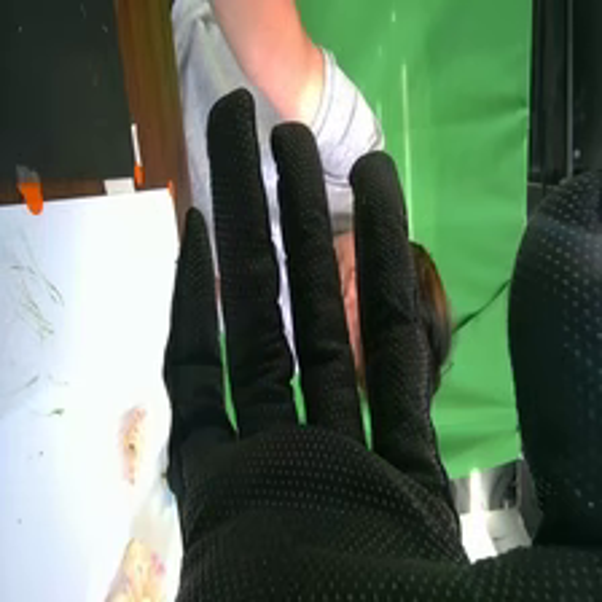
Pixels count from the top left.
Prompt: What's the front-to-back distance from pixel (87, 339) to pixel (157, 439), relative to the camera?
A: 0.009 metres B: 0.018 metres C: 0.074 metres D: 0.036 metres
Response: C

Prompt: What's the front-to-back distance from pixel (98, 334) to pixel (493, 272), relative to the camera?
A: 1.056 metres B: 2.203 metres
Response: A

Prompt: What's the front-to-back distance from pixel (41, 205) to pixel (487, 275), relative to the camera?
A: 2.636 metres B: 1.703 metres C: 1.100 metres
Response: C

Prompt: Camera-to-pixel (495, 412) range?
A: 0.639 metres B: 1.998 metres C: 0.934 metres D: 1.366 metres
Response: D

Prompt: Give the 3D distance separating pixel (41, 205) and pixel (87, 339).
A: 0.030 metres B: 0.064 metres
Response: B

